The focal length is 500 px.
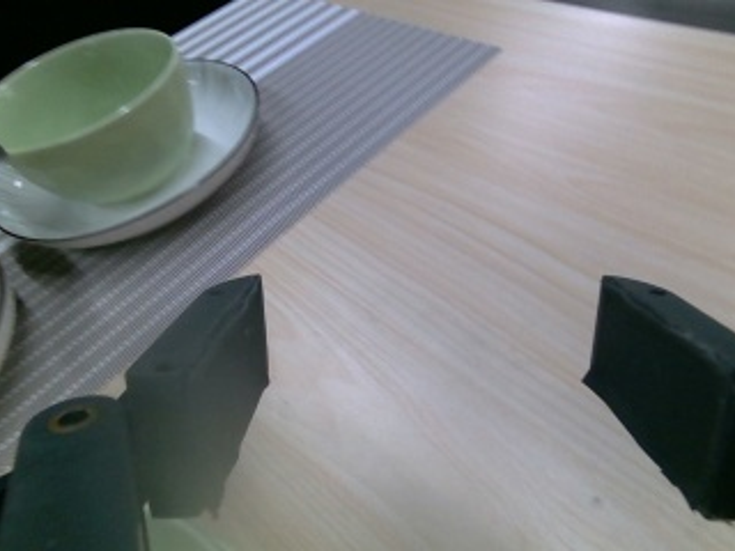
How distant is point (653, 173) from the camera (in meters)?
0.261

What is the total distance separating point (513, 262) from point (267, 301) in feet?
0.413

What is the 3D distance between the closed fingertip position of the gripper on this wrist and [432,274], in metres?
0.139

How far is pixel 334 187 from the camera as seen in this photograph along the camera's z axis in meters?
0.304

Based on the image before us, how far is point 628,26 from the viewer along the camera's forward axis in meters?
0.351

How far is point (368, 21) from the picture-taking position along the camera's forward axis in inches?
16.93

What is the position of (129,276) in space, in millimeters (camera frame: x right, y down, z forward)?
(-136, 1, 291)

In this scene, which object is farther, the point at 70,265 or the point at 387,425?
the point at 70,265

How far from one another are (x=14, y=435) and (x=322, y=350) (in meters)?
0.150

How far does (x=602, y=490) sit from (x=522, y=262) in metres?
0.107

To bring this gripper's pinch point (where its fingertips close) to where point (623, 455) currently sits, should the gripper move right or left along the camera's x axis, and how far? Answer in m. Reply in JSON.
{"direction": "right", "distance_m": 0.082}

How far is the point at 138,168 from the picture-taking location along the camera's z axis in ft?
0.952

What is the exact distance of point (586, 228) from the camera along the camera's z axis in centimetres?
24.8

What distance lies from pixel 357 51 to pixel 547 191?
217 mm

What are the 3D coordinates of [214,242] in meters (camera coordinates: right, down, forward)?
(-0.089, -0.019, 0.295)

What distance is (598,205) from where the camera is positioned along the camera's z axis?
25.5 centimetres

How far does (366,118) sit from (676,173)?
0.633 feet

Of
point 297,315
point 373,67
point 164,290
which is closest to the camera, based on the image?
point 297,315

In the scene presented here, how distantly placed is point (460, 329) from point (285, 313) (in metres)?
0.087

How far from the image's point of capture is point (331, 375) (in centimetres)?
22.5

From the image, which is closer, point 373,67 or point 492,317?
point 492,317

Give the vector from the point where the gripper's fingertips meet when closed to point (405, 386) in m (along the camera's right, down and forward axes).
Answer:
(0.004, 0.042, 0.103)

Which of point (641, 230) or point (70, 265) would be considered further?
point (70, 265)

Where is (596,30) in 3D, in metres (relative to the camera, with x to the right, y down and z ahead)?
(0.168, -0.179, 0.357)

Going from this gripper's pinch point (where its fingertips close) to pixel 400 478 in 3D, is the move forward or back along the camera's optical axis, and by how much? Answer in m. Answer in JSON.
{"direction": "forward", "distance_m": 0.080}

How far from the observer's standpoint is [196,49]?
462 millimetres

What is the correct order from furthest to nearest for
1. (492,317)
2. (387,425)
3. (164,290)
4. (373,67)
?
(373,67) → (164,290) → (492,317) → (387,425)
